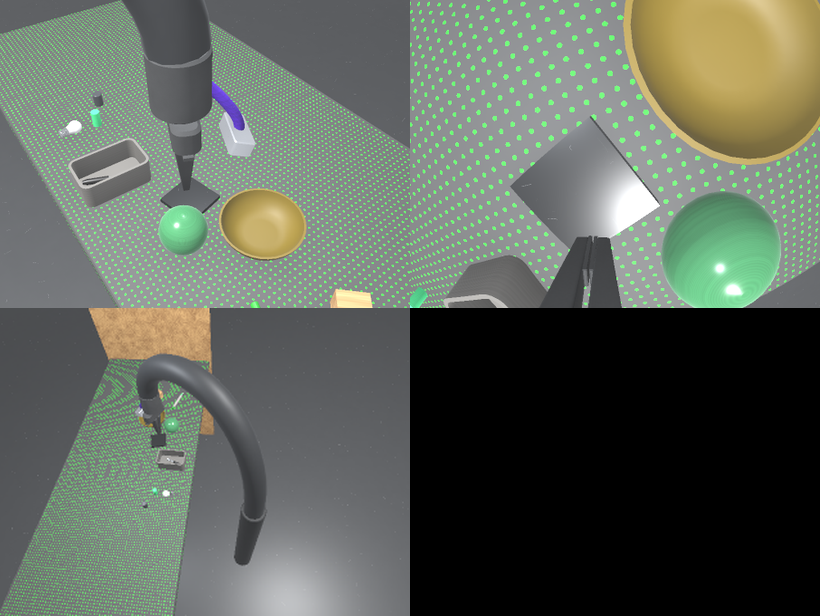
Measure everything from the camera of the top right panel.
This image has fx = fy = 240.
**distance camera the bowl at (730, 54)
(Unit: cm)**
Approx. 11.4 cm

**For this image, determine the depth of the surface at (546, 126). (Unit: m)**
Approx. 0.130 m

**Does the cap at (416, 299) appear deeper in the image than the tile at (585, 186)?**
Yep

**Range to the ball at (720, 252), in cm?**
Approx. 8.3 cm

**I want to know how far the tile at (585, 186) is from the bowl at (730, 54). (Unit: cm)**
Approx. 11.2 cm

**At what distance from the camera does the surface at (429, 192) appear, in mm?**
Approx. 144 mm

